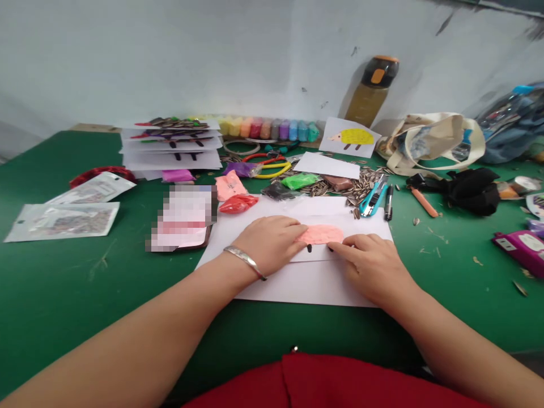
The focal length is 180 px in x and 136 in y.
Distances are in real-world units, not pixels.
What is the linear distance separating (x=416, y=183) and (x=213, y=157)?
45.9cm

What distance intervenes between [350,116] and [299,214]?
35.3 cm

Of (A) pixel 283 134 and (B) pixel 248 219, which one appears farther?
(A) pixel 283 134

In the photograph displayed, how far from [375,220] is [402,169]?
0.730 feet

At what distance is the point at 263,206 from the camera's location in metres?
0.34

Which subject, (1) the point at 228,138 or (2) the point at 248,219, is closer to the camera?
(2) the point at 248,219

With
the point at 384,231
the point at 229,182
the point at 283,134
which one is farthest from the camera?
the point at 283,134

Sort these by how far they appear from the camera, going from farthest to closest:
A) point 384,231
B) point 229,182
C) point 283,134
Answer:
point 283,134 → point 229,182 → point 384,231

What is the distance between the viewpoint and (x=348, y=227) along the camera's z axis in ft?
0.98

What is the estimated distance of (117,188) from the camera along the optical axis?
369 millimetres

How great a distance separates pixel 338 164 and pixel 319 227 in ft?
0.75

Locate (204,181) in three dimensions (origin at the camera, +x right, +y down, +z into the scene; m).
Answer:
(-0.134, -0.060, 0.394)

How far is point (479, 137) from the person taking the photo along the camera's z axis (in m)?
0.32

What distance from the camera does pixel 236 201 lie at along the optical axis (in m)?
0.32

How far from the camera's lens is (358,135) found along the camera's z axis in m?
0.42

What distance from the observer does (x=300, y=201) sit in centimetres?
34.3

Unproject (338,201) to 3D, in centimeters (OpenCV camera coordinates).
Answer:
(13.7, -0.7, 34.1)

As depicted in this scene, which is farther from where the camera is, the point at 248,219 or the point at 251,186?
the point at 251,186

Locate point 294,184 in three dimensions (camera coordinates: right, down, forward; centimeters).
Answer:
(4.7, -5.3, 36.0)

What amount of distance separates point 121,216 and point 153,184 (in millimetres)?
90

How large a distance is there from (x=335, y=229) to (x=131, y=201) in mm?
365

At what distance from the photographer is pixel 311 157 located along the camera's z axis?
0.43 m

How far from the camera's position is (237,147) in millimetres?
476
